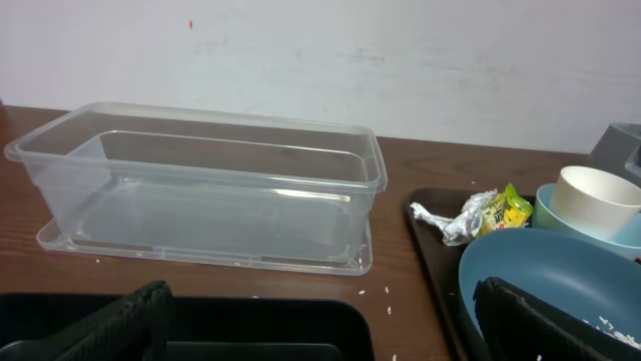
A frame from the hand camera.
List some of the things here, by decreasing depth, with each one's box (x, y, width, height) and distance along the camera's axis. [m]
gray plastic object: [586, 123, 55, 64], 0.480 m
yellow snack wrapper: [477, 184, 57, 54], 0.375 m
crumpled silver wrapper: [411, 190, 86, 56], 0.334 m
black tray: [403, 189, 87, 172], 0.332 m
white cup: [551, 166, 90, 74], 0.311 m
blue plate: [459, 229, 182, 113], 0.304 m
clear plastic container: [5, 103, 382, 172], 0.273 m
black tray: [0, 294, 374, 67], 0.237 m

